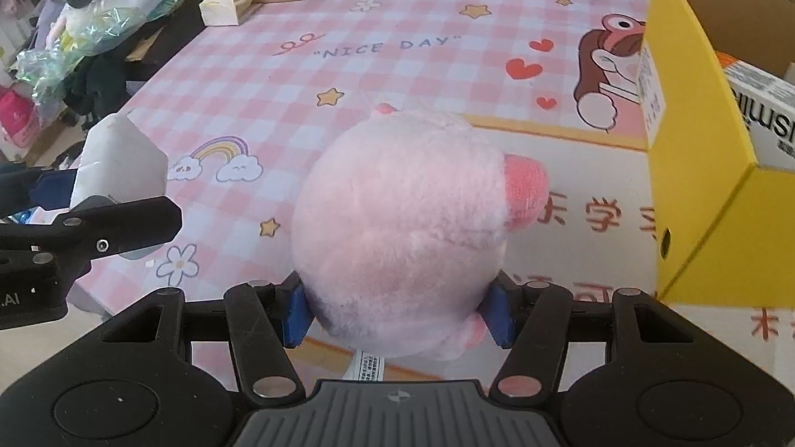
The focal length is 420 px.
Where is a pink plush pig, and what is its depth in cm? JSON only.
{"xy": [404, 235], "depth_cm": 9.7}
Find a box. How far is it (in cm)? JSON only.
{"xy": [700, 185], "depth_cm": 16.5}
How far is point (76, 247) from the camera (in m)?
0.10
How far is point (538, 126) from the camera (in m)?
0.31
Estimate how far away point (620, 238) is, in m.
0.23
